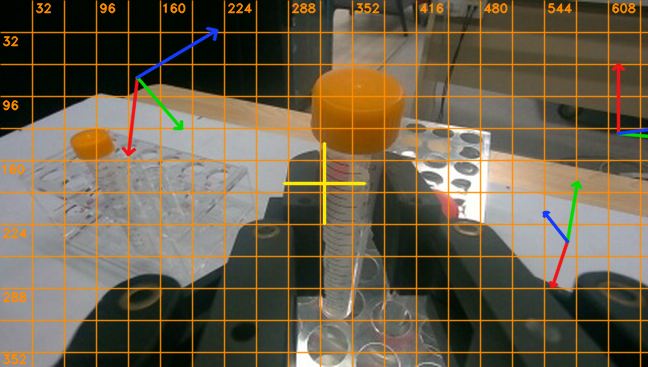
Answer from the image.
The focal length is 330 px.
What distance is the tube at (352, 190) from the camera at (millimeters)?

83

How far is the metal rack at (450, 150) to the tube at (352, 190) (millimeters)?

213

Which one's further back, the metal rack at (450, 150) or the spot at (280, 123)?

spot at (280, 123)

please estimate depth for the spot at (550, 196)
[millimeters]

338

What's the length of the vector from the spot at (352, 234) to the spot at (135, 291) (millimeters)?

58

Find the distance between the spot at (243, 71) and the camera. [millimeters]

1435

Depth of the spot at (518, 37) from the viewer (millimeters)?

1227

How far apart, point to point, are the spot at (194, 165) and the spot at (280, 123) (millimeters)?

246

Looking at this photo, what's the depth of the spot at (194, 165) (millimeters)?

265

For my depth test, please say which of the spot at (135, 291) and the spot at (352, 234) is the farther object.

spot at (352, 234)

